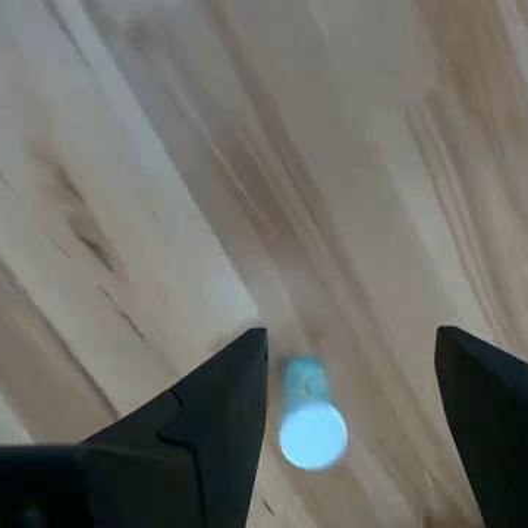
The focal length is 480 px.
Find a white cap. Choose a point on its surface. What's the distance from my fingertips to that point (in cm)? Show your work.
Where the fingertips would meet: at (360, 345), depth ≈ 10.9 cm
White cap: at (311, 418), depth ≈ 18.1 cm
Forward = object depth − fingertip depth = 18.1 − 10.9 = 7.2 cm
Right of the fingertips ≈ -1.1 cm
Down from the fingertips ≈ 4.0 cm
Total distance = √(forward² + right² + down²) = √(7.2² + (-1.1)² + 4.0²) = 8.3 cm
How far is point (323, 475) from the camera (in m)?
0.256
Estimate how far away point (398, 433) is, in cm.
25.5
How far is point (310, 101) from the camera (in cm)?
21.8
